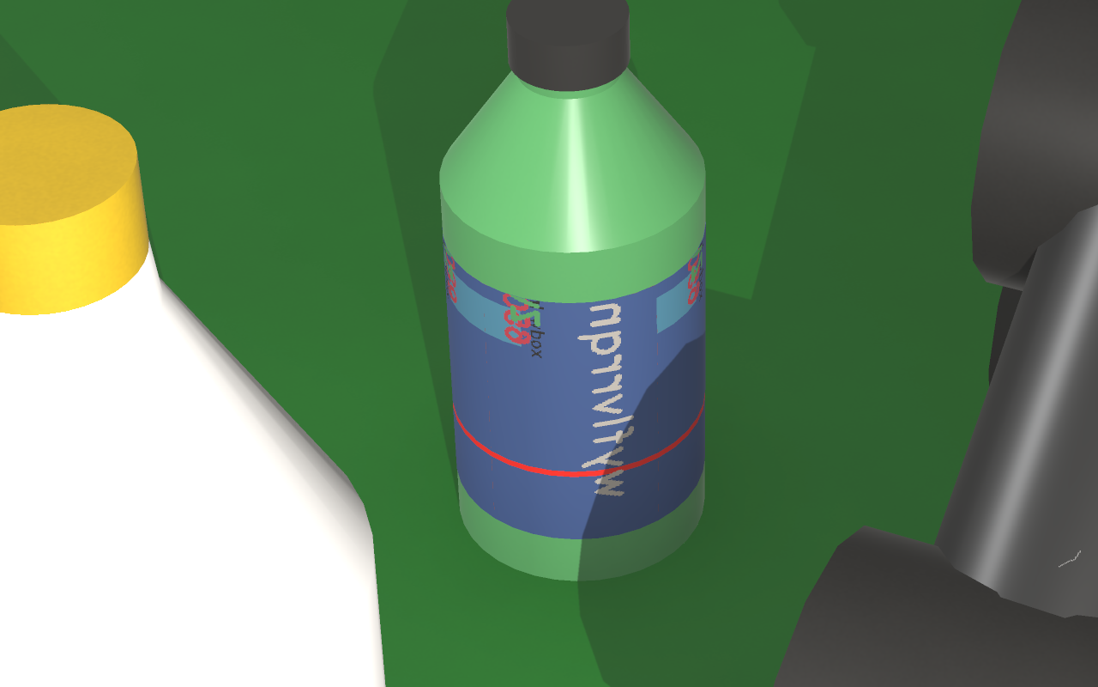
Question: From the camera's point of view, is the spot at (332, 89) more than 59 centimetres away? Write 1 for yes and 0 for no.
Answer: 1

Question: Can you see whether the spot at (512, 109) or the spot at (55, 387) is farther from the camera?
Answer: the spot at (512, 109)

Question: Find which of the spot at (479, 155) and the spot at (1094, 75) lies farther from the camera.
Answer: That would be the spot at (479, 155).

